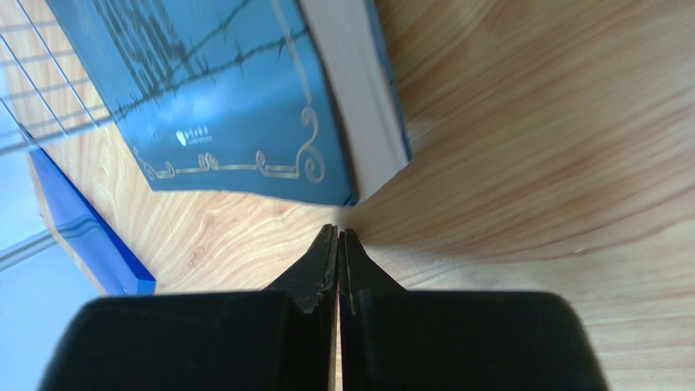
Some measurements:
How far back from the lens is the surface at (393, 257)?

14.2 centimetres

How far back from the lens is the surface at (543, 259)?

10.4 centimetres

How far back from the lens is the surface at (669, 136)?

7.3 centimetres

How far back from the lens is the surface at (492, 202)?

10.5 centimetres

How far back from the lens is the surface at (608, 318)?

10.1 centimetres

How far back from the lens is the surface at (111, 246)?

40.4 centimetres

